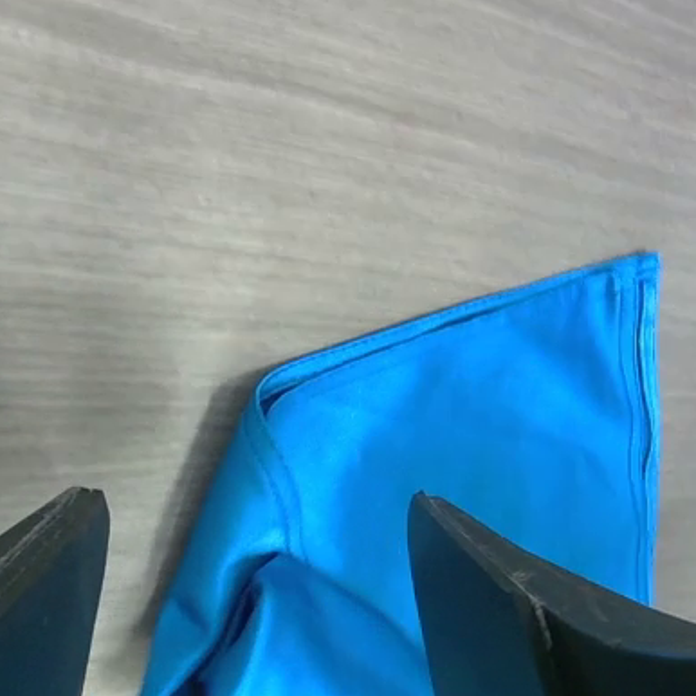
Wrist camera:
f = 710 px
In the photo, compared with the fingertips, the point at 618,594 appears lower.
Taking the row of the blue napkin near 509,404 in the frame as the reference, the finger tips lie below it.
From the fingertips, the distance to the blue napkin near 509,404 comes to 13.9 cm.
